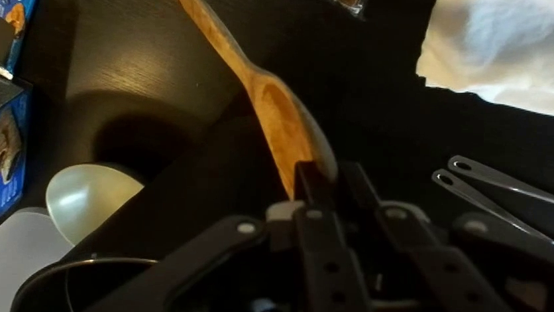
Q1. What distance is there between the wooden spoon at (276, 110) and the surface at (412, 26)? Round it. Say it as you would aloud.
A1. thirty-one centimetres

